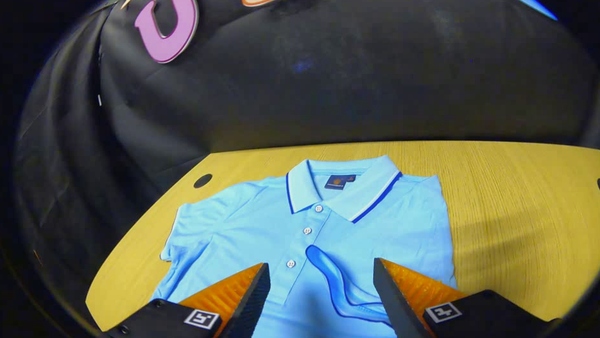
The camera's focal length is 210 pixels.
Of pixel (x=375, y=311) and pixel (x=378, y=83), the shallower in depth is pixel (x=375, y=311).
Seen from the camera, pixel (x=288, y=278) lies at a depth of 18.2 cm.
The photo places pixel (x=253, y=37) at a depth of 27.7 cm.
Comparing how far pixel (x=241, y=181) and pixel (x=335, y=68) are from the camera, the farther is pixel (x=241, y=181).
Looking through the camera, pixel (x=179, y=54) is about 33.1 cm away.
